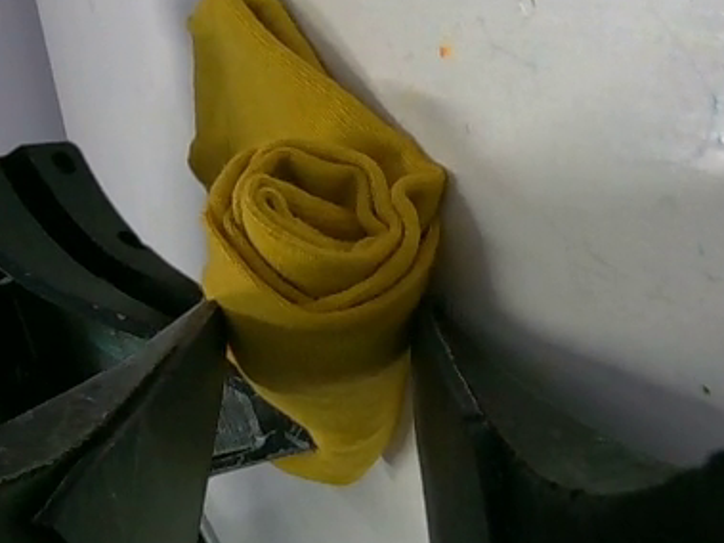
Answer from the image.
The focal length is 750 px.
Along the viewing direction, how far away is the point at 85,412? 90 millimeters.
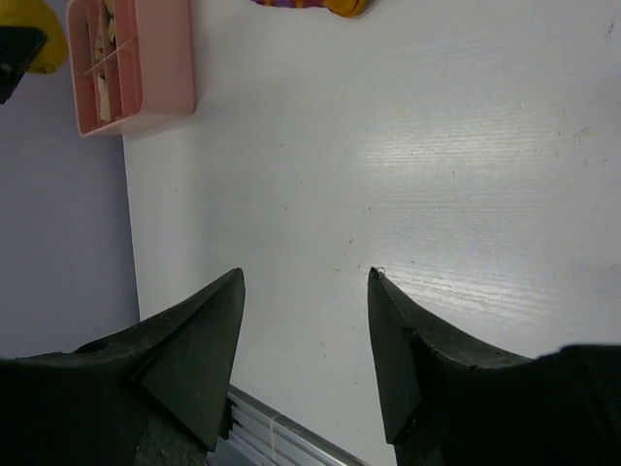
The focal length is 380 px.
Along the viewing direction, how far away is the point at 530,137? 274 millimeters.
